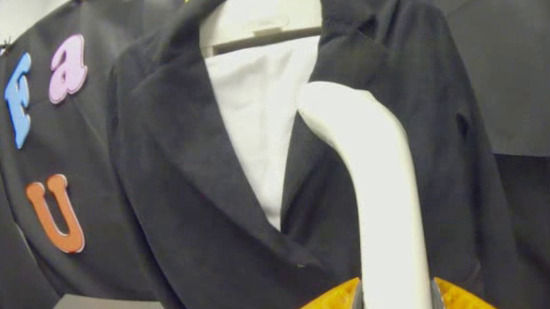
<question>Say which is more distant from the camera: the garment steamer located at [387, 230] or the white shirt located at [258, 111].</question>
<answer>It's the white shirt.</answer>
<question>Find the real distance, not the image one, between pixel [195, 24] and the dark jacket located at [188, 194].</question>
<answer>Best guess: 19.4 cm.</answer>
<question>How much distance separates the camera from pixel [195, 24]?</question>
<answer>It's roughly 29.0 cm from the lens.</answer>
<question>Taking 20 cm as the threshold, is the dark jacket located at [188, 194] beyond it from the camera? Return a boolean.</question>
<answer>True</answer>
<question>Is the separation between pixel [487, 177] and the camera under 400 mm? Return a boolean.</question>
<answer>True</answer>
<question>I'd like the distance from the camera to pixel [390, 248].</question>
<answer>11.2 cm or so.</answer>
